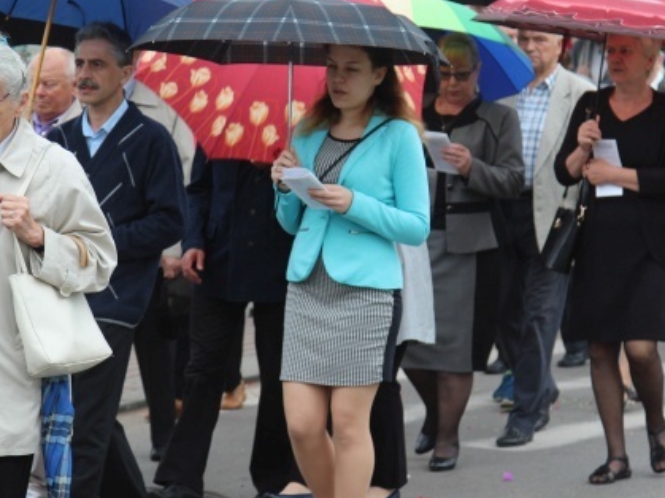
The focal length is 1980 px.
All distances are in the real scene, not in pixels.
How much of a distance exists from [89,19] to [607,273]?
2.57 meters

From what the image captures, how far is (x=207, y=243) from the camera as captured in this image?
317 inches

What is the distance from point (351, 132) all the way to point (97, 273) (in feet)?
5.04

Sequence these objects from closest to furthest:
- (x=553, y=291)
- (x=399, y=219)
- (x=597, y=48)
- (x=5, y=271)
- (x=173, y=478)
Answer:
(x=5, y=271) < (x=399, y=219) < (x=173, y=478) < (x=553, y=291) < (x=597, y=48)

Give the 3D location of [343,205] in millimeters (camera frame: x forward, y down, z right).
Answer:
(6612, -145, 37)

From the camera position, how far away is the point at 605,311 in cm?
874

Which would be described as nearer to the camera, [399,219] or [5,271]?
[5,271]

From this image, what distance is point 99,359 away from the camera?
560cm

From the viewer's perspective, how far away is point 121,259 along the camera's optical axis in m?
7.00

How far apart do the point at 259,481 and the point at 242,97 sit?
1.73 metres

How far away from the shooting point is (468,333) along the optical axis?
915 centimetres

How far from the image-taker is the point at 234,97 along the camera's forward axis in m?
7.44

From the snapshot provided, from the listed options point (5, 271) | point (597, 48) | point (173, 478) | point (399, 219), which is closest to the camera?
point (5, 271)

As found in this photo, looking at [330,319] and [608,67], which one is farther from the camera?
[608,67]

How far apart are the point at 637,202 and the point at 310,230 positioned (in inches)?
92.5

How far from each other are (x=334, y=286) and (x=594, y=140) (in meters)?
2.26

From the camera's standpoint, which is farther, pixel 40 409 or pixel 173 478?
pixel 173 478

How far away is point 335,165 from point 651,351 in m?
2.49

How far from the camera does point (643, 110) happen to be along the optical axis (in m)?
8.73

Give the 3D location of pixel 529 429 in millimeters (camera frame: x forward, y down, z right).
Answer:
(9879, 896, 979)

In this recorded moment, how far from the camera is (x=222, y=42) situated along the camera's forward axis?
23.6 ft

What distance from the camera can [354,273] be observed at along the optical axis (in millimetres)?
6747

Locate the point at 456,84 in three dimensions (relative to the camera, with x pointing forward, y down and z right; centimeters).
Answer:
(910, -75, 57)
